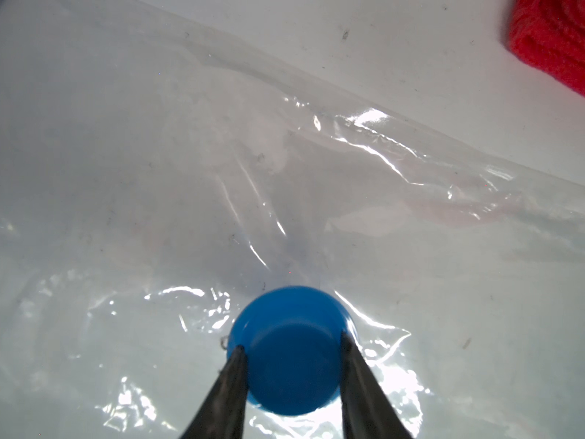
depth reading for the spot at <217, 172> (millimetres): 147
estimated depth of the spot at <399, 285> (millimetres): 153
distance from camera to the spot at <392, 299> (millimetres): 153
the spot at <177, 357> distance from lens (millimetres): 142
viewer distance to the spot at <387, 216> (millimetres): 154
